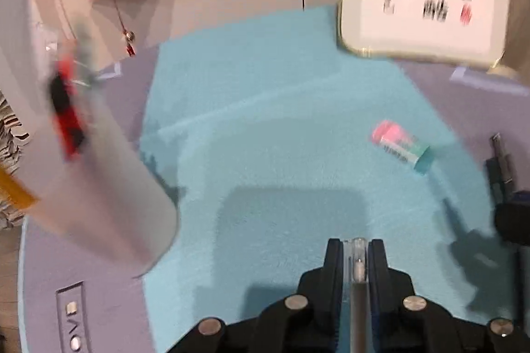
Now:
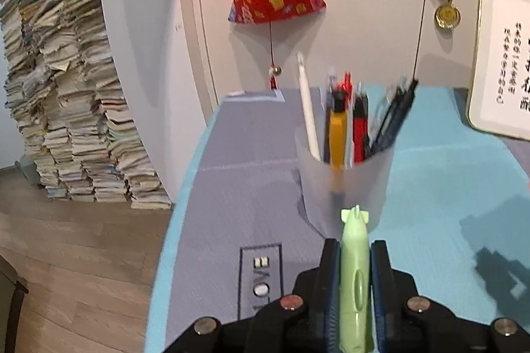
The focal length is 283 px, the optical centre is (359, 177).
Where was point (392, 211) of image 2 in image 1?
[196, 214]
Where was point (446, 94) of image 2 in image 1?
[325, 14]
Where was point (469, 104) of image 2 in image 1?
[341, 18]
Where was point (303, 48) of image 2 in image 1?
[167, 0]
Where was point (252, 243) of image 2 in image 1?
[65, 283]
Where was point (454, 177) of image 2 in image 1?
[302, 136]
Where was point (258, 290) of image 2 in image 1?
[73, 344]
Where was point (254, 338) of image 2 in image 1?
on the gripper
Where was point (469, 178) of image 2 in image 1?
[330, 132]
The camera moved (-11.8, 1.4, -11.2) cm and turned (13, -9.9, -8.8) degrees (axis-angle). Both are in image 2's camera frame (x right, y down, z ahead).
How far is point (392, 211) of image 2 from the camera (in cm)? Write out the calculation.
In image 1: (196, 214)
Lens distortion: too large to triangulate
Depth ≈ 28.5 cm
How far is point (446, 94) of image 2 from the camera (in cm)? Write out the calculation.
In image 1: (325, 14)
Lens distortion: too large to triangulate
Depth ≈ 48.5 cm
